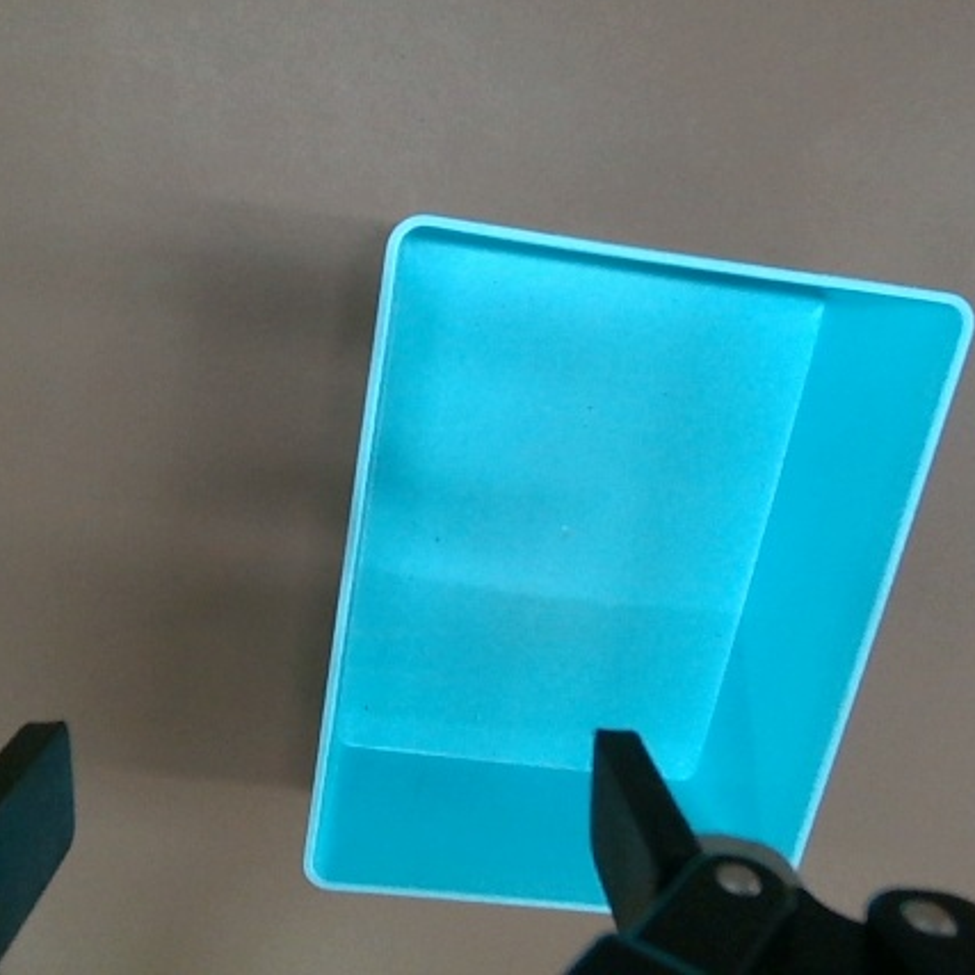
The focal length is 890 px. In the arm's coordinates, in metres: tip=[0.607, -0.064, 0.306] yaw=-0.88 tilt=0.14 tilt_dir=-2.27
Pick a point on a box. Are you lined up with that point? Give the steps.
Box: at (576, 473)
Going straight down, the gripper lands at: (356, 399)
Error right in the image: about 0.118 m
Error up in the image: about -0.043 m
Image right, in the arm's axes = (cos(yaw), sin(yaw)) = (cos(-0.88), sin(-0.88)) = (0.637, -0.771)
Image up, in the arm's axes = (-sin(yaw), cos(yaw)) = (0.771, 0.637)
Move = error right * image right + error up * image up = 0.118 * (0.637, -0.771) + (-0.043) * (0.771, 0.637) = (0.042, -0.118) m
Goal = tip + move = (0.607, -0.064) + (0.042, -0.118) = (0.649, -0.182) m
Length of the move = sqrt(0.042^2 + (-0.118)^2) = 0.125 m
Lined up (within 0.02 m)? 0.125 >= 0.02, so no
